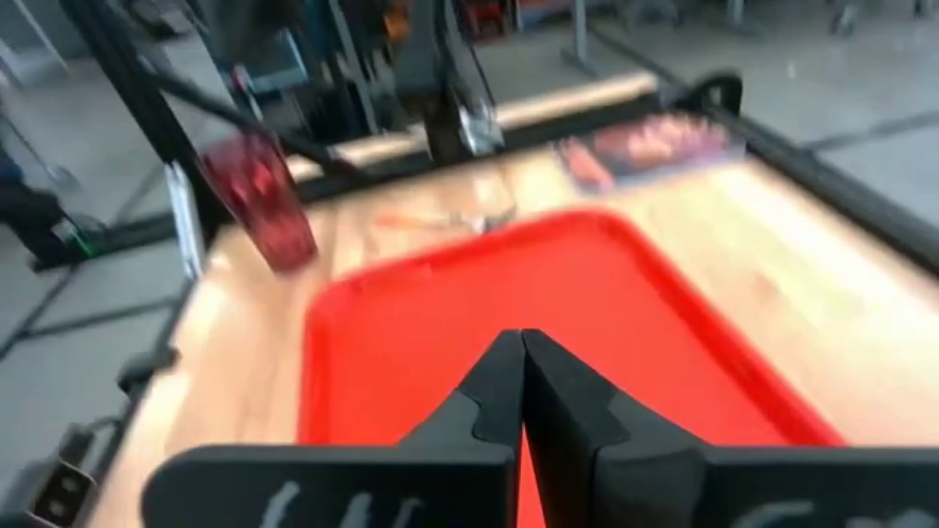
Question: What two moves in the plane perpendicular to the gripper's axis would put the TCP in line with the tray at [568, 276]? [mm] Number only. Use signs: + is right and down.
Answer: (+85, +120)

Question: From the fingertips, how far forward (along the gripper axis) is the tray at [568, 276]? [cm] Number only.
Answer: 34.2

